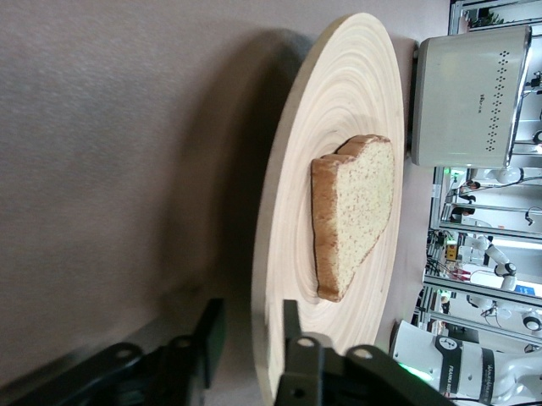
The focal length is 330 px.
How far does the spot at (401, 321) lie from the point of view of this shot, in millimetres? 841
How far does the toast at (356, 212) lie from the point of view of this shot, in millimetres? 268
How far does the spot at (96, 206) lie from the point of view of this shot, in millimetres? 113
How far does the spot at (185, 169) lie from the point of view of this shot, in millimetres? 147
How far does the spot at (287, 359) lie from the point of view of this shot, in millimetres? 110
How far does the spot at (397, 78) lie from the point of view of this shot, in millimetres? 299
